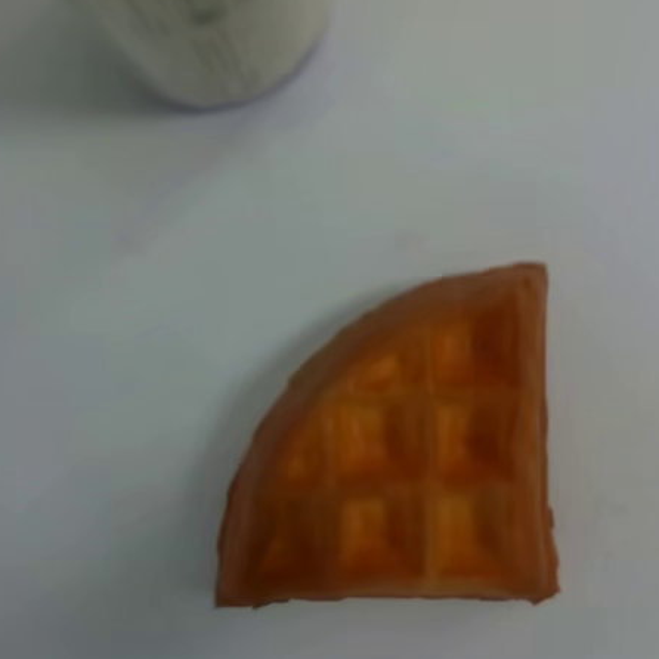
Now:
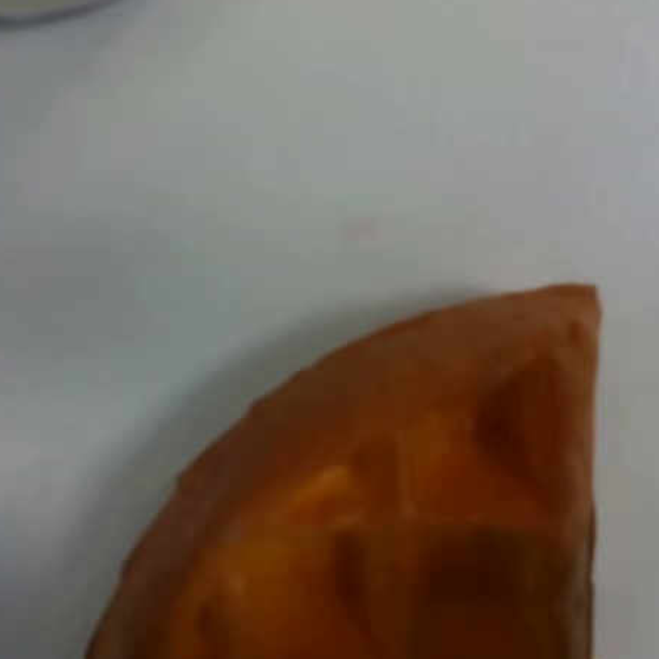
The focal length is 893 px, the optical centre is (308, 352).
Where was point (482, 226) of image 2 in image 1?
[477, 231]
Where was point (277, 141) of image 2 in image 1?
[351, 179]
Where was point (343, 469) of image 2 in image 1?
[393, 360]
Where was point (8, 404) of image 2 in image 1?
[181, 340]
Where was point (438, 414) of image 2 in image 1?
[448, 329]
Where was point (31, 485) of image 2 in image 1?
[193, 392]
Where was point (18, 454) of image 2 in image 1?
[186, 372]
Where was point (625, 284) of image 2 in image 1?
[566, 267]
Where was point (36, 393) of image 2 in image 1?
[198, 333]
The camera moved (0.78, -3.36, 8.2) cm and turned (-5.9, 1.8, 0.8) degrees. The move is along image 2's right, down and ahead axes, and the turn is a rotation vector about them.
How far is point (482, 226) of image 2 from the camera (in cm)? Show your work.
Same point in image 1: (477, 231)
Lens distortion: small
Corrected for the turn = (477, 231) rotated by (5.9, -1.8, -0.8) degrees = (449, 134)
Parallax in y = 134 − 226 = -92 px
Pixels from centre = 134 − 352 = -218 px
Depth = (focal length × move down − pixels from centre × move ahead) / parallax = (893 × (-3.36) − (-218) × 8.2) / (-92) = (-3000.48 − (-1787.6)) / (-92) = -1212.88 / (-92) = 13.2 cm
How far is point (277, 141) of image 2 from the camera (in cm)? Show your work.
Same point in image 1: (351, 179)
Lens distortion: small
Corrected for the turn = (351, 179) rotated by (5.9, -1.8, -0.8) degrees = (321, 81)
Parallax in y = 81 − 141 = -60 px
Pixels from centre = 81 − 352 = -271 px
Depth = (focal length × move down − pixels from centre × move ahead) / parallax = (893 × (-3.36) − (-271) × 8.2) / (-60) = (-3000.48 − (-2222.2)) / (-60) = -778.28 / (-60) = 13.0 cm
